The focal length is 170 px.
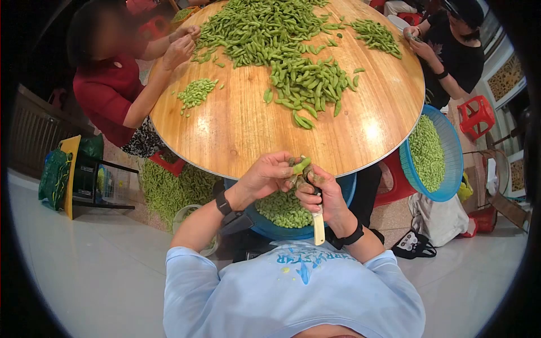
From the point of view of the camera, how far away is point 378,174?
546 mm

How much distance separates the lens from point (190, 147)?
0.429 metres

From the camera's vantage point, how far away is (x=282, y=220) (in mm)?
558

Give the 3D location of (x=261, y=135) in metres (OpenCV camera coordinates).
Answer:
(-0.027, -0.067, 0.413)

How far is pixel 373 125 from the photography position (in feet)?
1.271

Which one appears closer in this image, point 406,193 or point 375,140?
point 375,140

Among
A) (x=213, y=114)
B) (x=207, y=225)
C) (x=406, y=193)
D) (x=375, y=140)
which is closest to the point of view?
(x=207, y=225)

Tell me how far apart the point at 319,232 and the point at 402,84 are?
52.1 centimetres

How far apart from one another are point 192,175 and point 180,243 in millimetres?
845

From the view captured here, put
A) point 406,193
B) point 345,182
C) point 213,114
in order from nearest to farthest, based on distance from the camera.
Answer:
point 213,114 < point 345,182 < point 406,193

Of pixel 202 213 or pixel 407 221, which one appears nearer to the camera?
pixel 202 213

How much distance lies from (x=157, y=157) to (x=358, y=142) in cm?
145.5

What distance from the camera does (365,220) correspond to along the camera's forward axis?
0.510 metres

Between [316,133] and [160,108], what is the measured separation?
1.660 ft

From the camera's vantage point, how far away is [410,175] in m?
0.491

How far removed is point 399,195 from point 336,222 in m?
0.598

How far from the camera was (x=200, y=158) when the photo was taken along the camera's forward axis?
418 millimetres

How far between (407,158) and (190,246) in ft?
2.334

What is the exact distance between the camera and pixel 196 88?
44.6cm

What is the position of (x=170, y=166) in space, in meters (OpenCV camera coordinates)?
(-0.829, 0.030, 1.225)

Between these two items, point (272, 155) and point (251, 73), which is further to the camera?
point (251, 73)

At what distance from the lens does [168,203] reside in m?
1.152

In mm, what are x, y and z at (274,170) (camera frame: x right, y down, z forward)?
(2, 14, 315)
